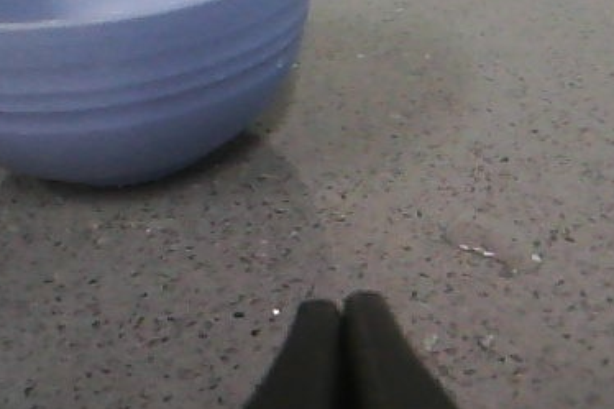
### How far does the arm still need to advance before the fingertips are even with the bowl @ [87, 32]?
108 millimeters ahead.

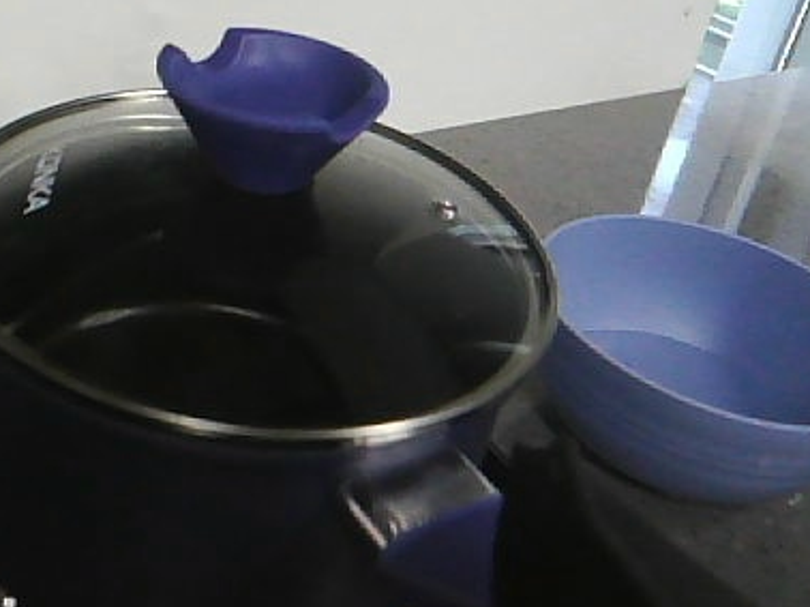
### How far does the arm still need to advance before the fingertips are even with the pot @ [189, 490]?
98 millimeters ahead.

